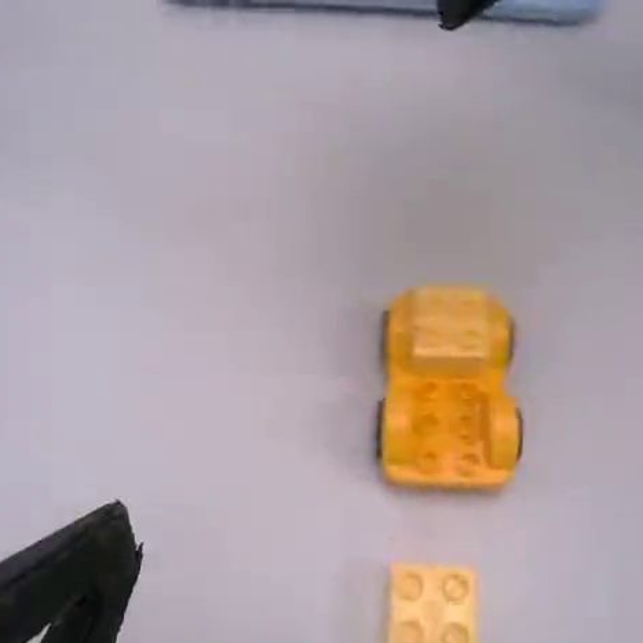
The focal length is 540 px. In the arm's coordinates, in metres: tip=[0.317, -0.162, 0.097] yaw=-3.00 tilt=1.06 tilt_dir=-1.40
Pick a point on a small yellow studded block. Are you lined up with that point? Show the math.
Small yellow studded block: at (434, 603)
Where the gripper would land if lowered vertically: (418, 615)
Gap right in the picture ≈ 0.007 m
Gap up in the picture ≈ 0.003 m
Picture right, in the arm's axes = (cos(yaw), sin(yaw)) = (cos(-3.00), sin(-3.00)) = (-0.990, -0.141)
Picture up, in the arm's axes = (-sin(yaw), cos(yaw)) = (0.141, -0.990)
Move = gap right × picture right + gap up × picture up = 0.007 × (-0.990, -0.141) + 0.003 × (0.141, -0.990) = (-0.007, -0.004) m
New position = tip + move = (0.317, -0.162) + (-0.007, -0.004) = (0.310, -0.166) m
Length of the move = √((-0.007)² + (-0.004)²) = 0.008 m
Lined up (within 0.02 m)? 0.008 < 0.02, so yes
